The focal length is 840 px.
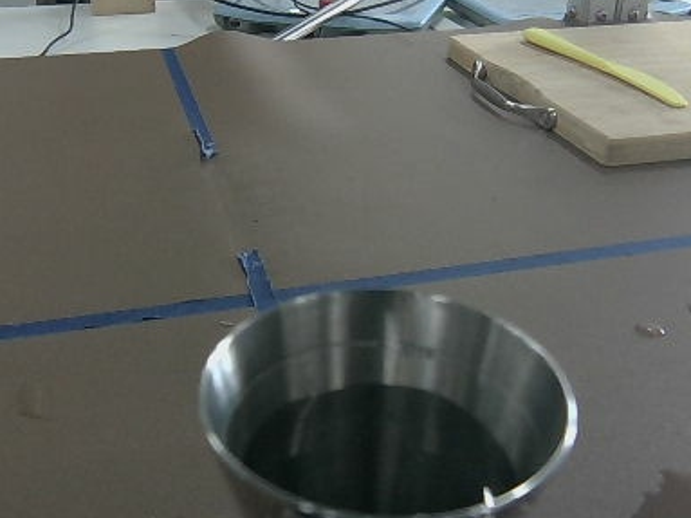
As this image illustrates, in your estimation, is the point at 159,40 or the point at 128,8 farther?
the point at 128,8

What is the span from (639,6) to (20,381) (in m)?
0.644

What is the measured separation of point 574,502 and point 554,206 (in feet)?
0.679

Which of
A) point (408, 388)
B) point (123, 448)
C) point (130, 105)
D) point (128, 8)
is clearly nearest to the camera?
point (408, 388)

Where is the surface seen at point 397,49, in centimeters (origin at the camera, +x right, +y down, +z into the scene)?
(4.3, -17.2, 68.5)

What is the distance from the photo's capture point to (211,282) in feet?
1.177

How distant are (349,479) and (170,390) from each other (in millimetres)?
141

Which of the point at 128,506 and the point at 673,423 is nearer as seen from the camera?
the point at 128,506

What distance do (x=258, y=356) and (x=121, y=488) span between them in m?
0.121

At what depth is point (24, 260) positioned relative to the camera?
1.218 feet

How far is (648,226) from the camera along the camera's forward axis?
411mm

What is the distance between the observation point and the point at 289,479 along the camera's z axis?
164 millimetres

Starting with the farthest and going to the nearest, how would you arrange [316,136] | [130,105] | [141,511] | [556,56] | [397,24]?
1. [397,24]
2. [556,56]
3. [130,105]
4. [316,136]
5. [141,511]

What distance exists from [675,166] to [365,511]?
37.2 cm

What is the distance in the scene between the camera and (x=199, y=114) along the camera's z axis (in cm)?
54.3

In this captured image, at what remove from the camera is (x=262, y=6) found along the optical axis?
114.8 centimetres

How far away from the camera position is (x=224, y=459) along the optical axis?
0.470 feet

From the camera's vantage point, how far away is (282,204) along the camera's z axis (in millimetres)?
426

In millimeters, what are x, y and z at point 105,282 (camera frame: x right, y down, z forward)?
(-103, 10, 357)

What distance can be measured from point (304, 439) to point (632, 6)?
0.687 meters

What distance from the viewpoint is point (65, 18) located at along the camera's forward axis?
3.940 feet

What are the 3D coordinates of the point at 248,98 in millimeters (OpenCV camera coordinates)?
(-67, -111, 574)

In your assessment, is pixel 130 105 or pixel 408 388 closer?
pixel 408 388
